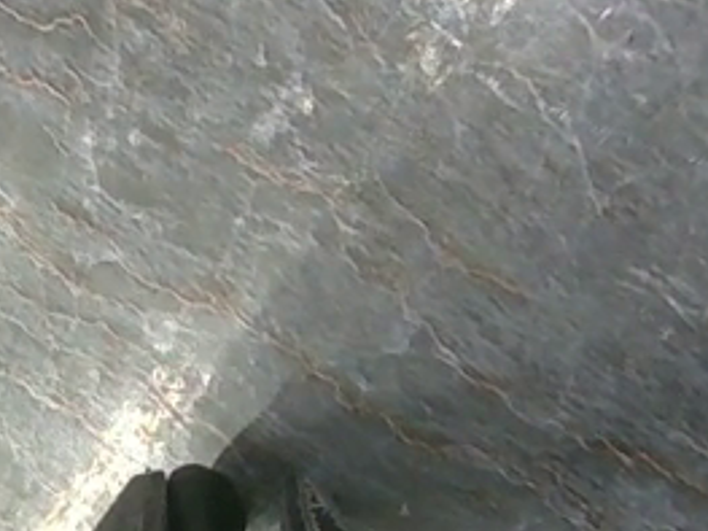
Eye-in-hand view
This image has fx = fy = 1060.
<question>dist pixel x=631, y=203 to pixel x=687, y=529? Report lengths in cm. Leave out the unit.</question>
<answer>3.9</answer>
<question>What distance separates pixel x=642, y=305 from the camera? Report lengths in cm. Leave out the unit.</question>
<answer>12.2</answer>
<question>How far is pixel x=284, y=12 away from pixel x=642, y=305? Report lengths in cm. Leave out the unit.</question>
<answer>5.5</answer>
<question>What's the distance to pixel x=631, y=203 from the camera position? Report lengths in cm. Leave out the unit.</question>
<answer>12.0</answer>
